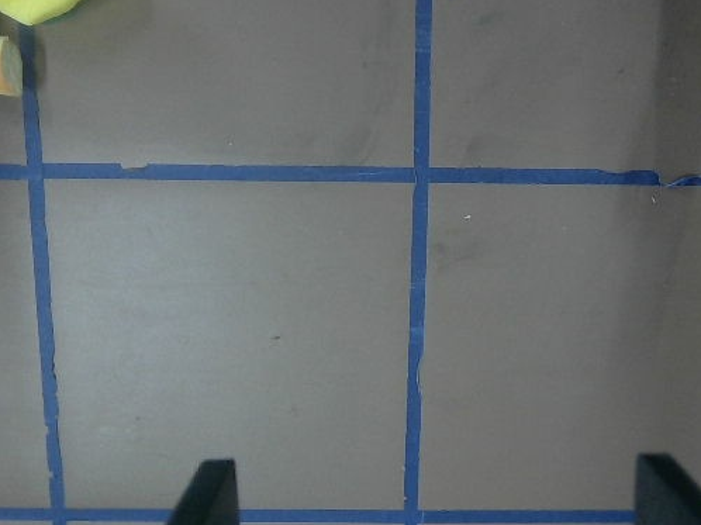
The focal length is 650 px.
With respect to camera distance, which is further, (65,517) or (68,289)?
(65,517)

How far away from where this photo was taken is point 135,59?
1.338ft

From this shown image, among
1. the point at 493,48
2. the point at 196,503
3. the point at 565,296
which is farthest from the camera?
the point at 565,296

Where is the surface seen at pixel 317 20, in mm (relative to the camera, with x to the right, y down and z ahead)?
(-20, -149, 396)

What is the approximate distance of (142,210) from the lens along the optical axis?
42.7 cm

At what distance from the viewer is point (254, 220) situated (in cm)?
42.5

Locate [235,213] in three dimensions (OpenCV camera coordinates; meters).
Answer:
(-0.074, -0.032, 0.425)

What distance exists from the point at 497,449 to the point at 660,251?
0.572ft

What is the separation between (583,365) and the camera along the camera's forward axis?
1.433 ft

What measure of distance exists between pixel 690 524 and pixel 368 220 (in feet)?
1.041

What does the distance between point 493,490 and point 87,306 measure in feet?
0.996

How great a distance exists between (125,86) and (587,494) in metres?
0.414

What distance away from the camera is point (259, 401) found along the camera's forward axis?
1.483 feet

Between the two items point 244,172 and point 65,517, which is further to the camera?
point 65,517

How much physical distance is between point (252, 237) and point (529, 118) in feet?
0.635

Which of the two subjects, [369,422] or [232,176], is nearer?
[232,176]

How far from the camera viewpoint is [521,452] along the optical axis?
0.452 meters

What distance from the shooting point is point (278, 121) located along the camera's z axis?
1.347 feet

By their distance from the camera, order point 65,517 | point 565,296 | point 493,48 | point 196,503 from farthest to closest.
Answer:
1. point 65,517
2. point 565,296
3. point 493,48
4. point 196,503

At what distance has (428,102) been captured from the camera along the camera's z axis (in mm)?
404

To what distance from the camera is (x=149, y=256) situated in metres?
0.433

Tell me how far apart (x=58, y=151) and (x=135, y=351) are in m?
0.139

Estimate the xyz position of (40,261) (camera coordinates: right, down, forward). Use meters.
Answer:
(-0.202, -0.001, 0.437)
